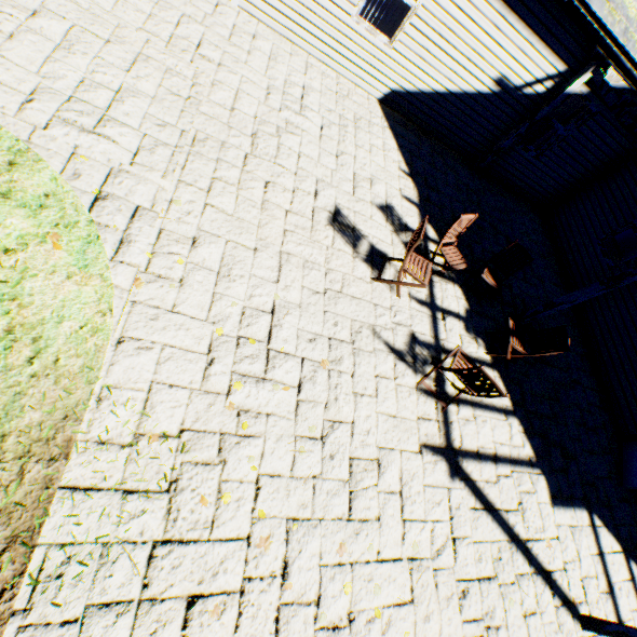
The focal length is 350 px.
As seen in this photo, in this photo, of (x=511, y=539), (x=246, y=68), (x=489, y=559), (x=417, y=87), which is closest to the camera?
(x=489, y=559)

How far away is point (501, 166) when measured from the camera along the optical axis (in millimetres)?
9386

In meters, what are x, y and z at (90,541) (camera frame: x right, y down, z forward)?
(-1.79, 1.75, 2.79)

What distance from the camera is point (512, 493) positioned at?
206 inches

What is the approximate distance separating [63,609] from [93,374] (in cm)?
173

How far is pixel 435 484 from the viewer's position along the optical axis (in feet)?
15.1

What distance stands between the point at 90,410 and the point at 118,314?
3.09 feet

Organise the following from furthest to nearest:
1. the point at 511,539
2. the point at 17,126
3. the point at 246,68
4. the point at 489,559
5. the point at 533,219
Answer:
the point at 533,219
the point at 246,68
the point at 511,539
the point at 489,559
the point at 17,126

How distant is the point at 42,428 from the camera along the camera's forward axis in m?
2.91

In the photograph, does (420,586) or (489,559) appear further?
(489,559)

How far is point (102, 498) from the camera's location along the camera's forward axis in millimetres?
2923

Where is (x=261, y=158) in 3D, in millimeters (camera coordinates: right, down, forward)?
(-879, -2512, 5386)

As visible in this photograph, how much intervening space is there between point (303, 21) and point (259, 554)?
8852mm

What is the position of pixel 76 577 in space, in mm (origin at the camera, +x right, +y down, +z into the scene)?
(-1800, 1922, 2653)

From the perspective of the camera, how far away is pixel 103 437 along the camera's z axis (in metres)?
3.08

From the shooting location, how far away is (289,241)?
5.01m

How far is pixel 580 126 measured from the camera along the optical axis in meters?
8.23

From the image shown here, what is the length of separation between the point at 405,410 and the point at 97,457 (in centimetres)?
360

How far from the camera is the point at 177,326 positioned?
3.76 meters

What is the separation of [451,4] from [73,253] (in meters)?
7.80

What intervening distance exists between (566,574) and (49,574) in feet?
21.4

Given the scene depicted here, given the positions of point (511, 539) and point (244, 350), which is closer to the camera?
point (244, 350)

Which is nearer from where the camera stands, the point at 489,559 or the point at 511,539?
the point at 489,559
